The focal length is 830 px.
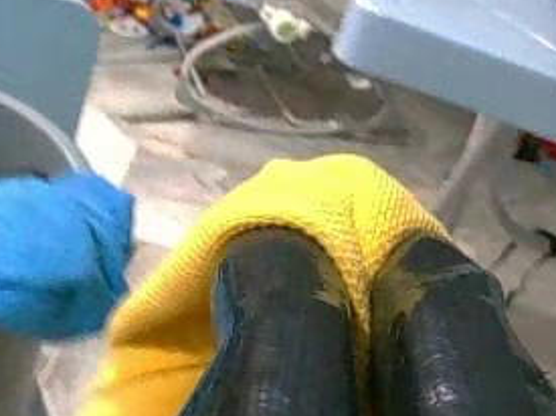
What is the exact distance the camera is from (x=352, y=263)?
86mm

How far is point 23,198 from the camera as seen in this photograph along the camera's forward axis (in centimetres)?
47.2

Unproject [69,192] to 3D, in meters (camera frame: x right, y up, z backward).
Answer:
(-0.124, 0.009, -0.495)

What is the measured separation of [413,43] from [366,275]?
1.504 feet

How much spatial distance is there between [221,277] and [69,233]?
0.40 meters

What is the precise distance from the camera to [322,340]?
2.67 inches

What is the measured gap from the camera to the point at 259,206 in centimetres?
9.2

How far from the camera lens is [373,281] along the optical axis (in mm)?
86

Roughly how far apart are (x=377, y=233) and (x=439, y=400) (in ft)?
0.10

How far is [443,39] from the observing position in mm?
518

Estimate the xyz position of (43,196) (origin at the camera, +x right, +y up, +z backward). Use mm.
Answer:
(-136, 6, -482)

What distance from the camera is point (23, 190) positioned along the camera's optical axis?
0.48 meters

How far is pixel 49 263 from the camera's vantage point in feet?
1.44

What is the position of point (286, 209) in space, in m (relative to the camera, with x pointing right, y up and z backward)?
(0.001, 0.000, -0.091)

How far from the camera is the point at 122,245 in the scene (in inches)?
19.62

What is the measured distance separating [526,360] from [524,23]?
23.21 inches

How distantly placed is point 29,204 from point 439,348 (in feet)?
1.41
